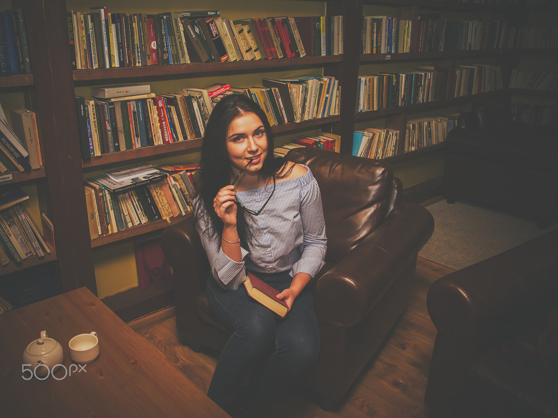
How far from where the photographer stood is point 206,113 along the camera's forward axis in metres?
2.20

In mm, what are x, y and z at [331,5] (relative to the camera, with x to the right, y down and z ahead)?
(360, -1385, 2875)

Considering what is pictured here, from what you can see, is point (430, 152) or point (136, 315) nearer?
point (136, 315)

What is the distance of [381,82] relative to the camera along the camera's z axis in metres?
3.19

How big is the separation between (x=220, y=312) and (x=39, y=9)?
1305 mm

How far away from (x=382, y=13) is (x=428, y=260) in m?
1.98

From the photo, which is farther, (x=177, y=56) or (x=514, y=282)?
(x=177, y=56)

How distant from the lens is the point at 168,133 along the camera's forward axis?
2.12 meters

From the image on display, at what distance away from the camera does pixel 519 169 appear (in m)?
3.44

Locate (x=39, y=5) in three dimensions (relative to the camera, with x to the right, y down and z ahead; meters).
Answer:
(-0.88, -0.75, 1.56)

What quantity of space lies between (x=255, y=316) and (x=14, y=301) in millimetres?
1222

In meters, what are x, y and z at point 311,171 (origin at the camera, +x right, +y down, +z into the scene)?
(0.16, -0.18, 2.02)

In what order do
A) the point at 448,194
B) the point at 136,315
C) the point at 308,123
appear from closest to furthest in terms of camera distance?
the point at 136,315
the point at 308,123
the point at 448,194

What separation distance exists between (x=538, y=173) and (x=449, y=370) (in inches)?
102

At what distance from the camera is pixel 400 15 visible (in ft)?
11.2

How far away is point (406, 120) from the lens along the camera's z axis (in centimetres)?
353

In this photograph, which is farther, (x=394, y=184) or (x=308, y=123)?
(x=308, y=123)

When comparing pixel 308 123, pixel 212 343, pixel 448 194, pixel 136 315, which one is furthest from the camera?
pixel 448 194

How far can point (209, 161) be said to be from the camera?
5.37 feet

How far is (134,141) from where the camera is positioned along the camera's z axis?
202 cm

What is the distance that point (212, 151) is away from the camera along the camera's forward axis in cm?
160

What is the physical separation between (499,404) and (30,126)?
6.33 feet

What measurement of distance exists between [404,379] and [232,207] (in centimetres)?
108
